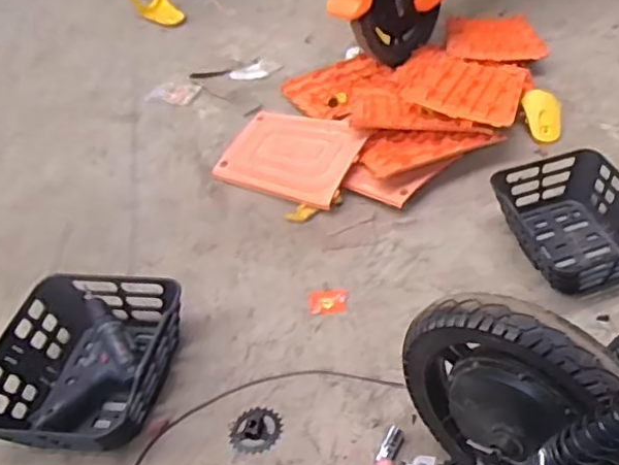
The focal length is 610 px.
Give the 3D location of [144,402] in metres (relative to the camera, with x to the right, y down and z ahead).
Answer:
(-0.259, 0.287, 1.075)

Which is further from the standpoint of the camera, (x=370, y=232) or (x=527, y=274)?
(x=370, y=232)

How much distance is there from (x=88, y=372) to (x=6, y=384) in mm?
122

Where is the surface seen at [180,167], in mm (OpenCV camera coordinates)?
(-286, -143, 1630)

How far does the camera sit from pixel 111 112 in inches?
71.68

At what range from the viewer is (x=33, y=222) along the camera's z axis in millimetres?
1565

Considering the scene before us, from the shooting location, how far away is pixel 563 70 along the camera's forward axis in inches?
69.51

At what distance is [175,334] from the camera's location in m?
1.18

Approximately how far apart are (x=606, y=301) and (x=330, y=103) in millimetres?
910

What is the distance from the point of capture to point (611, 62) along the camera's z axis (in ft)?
5.88

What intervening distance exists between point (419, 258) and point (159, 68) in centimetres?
104.0

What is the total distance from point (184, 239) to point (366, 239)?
15.51 inches

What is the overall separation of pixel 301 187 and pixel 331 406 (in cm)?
56.1

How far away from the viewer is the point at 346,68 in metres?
1.84

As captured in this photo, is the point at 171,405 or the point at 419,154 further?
the point at 419,154

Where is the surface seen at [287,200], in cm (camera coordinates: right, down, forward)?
(-3.5, -6.5, 146.6)

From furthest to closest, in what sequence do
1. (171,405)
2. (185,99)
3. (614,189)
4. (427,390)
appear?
(185,99), (614,189), (171,405), (427,390)

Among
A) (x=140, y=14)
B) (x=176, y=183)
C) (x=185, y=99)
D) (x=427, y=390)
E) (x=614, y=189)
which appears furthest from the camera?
(x=140, y=14)

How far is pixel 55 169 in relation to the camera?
1671 millimetres

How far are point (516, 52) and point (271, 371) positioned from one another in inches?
46.15

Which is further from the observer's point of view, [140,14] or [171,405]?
[140,14]

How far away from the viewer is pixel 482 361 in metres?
0.73

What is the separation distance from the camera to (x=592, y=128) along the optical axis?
152.4cm
